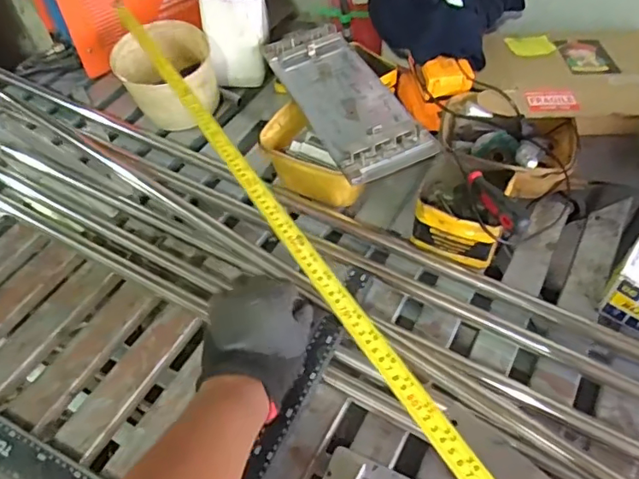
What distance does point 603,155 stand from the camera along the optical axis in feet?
2.848

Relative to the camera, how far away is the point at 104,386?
2.192ft

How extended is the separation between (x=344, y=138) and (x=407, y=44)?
0.657 feet

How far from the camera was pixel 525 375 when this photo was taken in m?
0.675

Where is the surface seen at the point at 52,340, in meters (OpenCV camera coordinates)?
(-0.352, 0.132, 0.720)

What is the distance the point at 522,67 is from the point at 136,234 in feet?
2.219

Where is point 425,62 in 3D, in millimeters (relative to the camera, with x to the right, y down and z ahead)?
(165, -276, 857)

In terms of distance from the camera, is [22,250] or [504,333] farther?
[22,250]

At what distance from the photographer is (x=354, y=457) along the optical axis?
0.601 m

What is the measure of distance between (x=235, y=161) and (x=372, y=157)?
0.219 metres

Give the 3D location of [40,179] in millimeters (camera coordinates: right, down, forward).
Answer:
(-458, -99, 897)

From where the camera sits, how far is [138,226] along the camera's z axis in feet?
2.711

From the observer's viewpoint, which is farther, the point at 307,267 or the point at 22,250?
the point at 22,250

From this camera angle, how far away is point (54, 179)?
0.895 m

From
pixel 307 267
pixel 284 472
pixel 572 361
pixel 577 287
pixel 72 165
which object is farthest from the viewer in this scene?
pixel 72 165

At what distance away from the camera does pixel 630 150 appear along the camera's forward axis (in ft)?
2.737

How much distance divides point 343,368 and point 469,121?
433 millimetres

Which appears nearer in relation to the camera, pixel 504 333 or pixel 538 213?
pixel 504 333

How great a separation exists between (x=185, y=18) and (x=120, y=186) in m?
0.308

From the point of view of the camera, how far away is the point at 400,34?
875mm

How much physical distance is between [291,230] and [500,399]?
0.971 ft

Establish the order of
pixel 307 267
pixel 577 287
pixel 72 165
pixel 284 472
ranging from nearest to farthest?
pixel 307 267 < pixel 284 472 < pixel 577 287 < pixel 72 165

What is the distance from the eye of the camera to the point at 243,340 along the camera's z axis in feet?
1.693
